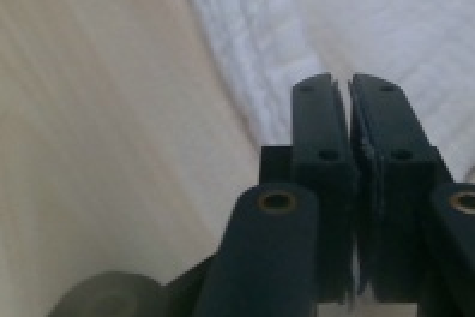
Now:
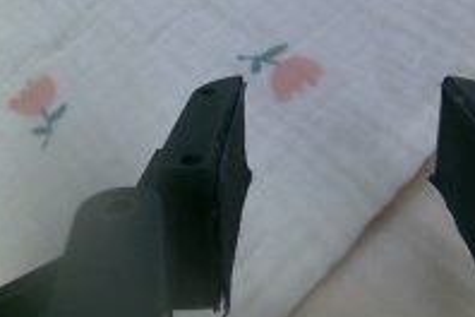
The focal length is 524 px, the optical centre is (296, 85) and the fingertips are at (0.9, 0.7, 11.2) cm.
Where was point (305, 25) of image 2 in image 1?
out of view
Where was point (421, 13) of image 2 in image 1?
out of view
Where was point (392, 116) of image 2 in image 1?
out of view
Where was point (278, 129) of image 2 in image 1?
[455, 3]
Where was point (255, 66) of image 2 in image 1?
out of view
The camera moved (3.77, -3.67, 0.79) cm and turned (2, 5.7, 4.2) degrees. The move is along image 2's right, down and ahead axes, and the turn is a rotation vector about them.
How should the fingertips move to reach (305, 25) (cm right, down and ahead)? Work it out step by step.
Match in image 1: out of view, so can't triangulate
Estimated depth ≈ 18.4 cm
Right of the camera = (x - centre x) × depth / focal length = (305 - 296) × 18.4 / 524 = 0.3 cm
Down from the camera = (y - centre y) × depth / focal length = (25 - 85) × 18.4 / 524 = -2.1 cm
Offset = (right, down, depth) - fingertips = (0.3, -2.1, 18.4) - (0.9, 0.7, 11.2) = (-0.6, -2.8, 7.2) cm
Is that point where the fingertips would close? no
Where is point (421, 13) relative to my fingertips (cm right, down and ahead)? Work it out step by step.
Match in image 1: out of view, so can't triangulate
Estimated depth ≈ 17.9 cm
Right of the camera = (x - centre x) × depth / focal length = (421 - 296) × 17.9 / 524 = 4.3 cm
Down from the camera = (y - centre y) × depth / focal length = (13 - 85) × 17.9 / 524 = -2.5 cm
Offset = (right, down, depth) - fingertips = (4.3, -2.5, 17.9) - (0.9, 0.7, 11.2) = (3.4, -3.2, 6.7) cm
Is that point where the fingertips would close? no
